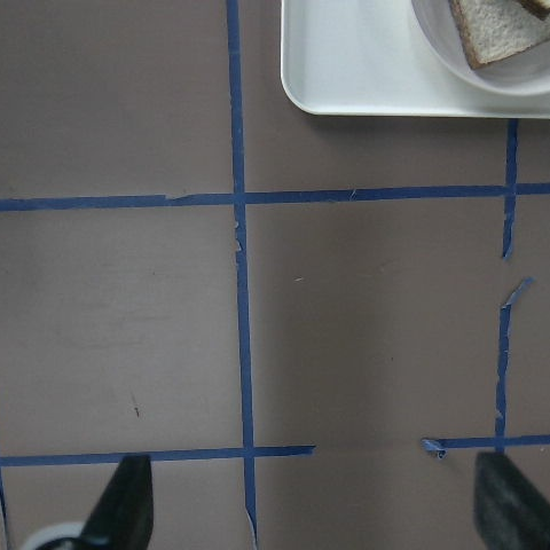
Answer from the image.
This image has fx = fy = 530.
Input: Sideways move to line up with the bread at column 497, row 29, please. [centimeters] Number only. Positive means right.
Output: +17.3
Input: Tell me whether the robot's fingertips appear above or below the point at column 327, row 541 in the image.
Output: above
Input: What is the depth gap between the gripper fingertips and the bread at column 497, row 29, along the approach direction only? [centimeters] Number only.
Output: 30.2
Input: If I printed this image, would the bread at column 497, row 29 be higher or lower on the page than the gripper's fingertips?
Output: higher
